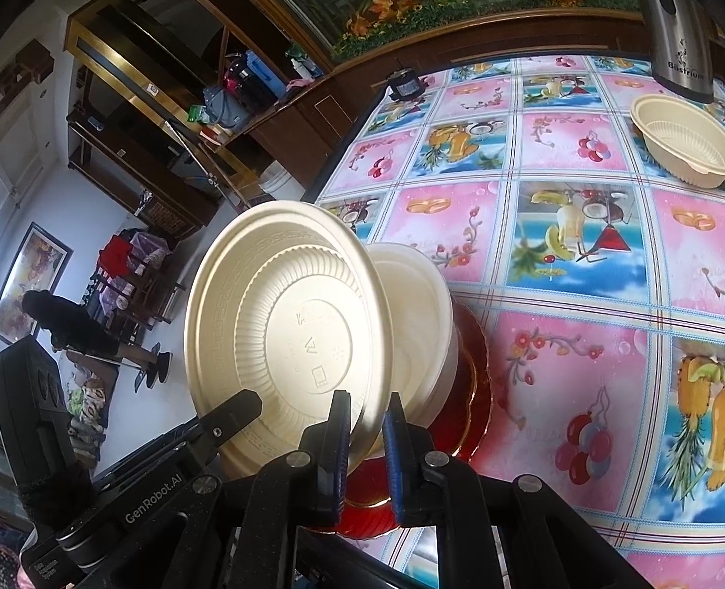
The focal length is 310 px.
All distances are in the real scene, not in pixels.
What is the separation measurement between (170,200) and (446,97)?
3654 mm

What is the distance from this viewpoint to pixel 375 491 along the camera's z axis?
171 mm

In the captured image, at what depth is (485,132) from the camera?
341 millimetres

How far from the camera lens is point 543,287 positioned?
21.0cm

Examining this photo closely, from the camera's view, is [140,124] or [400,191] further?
[140,124]

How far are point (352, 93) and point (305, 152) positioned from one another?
439mm

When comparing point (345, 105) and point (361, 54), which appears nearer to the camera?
point (361, 54)

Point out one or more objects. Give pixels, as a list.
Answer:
- steel flask [675, 35]

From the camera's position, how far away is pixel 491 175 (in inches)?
11.67

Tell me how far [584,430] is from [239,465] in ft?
0.69

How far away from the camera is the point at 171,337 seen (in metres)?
2.44

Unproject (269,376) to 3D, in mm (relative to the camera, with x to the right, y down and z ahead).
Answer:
(-59, 52, 186)

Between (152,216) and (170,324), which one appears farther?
(152,216)

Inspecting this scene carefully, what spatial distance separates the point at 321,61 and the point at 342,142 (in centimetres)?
103.7

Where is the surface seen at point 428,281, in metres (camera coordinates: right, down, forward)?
(0.034, -0.007, 0.156)

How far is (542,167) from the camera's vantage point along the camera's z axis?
0.870ft

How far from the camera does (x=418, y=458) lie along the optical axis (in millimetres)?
78

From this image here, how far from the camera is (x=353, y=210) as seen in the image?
0.40 meters
